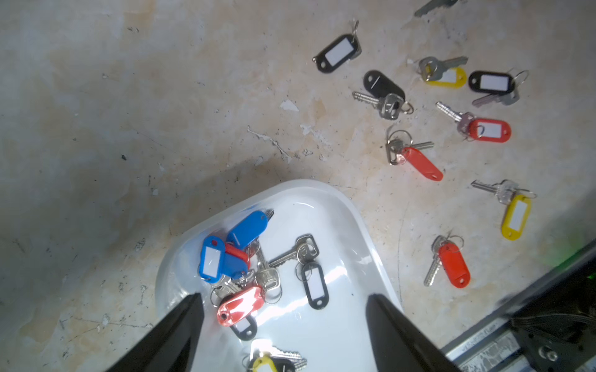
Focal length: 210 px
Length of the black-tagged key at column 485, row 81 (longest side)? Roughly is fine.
The object referred to as the black-tagged key at column 485, row 81 is roughly 6 centimeters long.

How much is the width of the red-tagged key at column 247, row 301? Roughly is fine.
The true width of the red-tagged key at column 247, row 301 is 2 centimeters.

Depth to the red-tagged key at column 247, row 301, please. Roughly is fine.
From the viewpoint of this photo, the red-tagged key at column 247, row 301 is 21 centimeters away.

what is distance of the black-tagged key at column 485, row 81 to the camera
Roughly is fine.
Looking through the camera, the black-tagged key at column 485, row 81 is about 23 centimeters away.

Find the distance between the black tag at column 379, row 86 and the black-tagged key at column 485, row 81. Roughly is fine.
Going straight from the black tag at column 379, row 86 to the black-tagged key at column 485, row 81 covers 12 centimeters.

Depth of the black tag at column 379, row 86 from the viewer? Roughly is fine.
The estimated depth of the black tag at column 379, row 86 from the camera is 23 centimeters.

